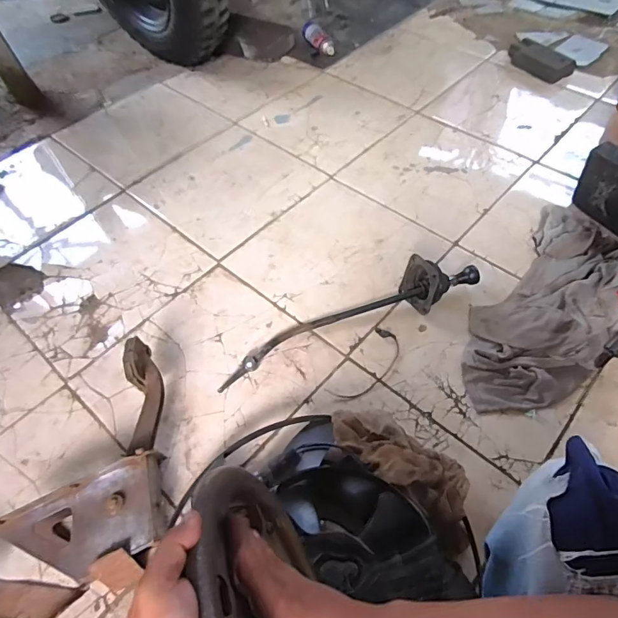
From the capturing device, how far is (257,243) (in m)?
1.084

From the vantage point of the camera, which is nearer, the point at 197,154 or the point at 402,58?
the point at 197,154

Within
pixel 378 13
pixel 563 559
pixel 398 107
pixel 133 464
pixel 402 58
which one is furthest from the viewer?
pixel 378 13

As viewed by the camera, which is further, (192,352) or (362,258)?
(362,258)

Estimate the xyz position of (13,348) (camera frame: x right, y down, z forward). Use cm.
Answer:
(-60.2, 8.3, 97.8)

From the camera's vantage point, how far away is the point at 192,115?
136.1cm

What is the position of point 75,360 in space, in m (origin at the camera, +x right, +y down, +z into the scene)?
(-0.466, 0.104, 0.947)

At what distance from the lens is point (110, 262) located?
3.591ft

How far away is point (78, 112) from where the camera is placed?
56.28 inches

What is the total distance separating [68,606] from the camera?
0.683 m

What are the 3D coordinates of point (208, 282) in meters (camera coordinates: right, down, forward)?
(-0.221, -0.060, 1.030)

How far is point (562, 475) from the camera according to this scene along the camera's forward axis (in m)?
0.355

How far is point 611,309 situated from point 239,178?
0.932m

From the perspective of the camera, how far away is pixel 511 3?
1.633 metres

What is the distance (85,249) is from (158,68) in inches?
30.69

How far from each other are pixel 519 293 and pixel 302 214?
1.803ft

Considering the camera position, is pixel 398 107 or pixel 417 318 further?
pixel 398 107

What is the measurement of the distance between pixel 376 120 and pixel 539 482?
3.852 ft

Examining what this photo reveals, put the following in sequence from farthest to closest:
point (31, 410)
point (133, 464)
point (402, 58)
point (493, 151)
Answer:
point (402, 58) → point (493, 151) → point (31, 410) → point (133, 464)

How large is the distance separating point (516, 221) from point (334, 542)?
84.0cm

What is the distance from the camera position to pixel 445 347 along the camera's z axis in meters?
0.874

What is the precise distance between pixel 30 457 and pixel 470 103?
55.72 inches

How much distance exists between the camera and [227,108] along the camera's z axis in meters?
1.376
